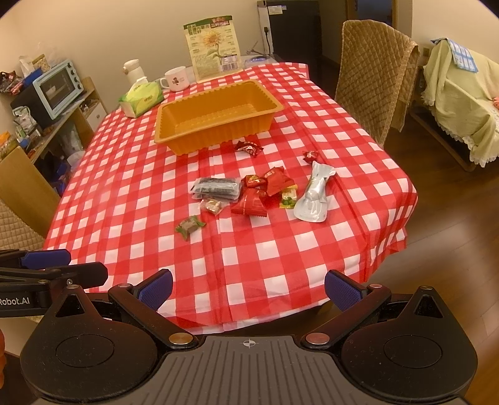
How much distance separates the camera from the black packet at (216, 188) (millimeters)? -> 384 millimeters.
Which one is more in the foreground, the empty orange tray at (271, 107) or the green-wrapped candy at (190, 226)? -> The green-wrapped candy.
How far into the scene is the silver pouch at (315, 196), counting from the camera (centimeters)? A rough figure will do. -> 34 centimeters.
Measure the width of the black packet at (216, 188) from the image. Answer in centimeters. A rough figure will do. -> 4 centimeters.
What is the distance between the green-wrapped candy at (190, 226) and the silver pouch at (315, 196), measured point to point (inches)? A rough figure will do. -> 8 inches.
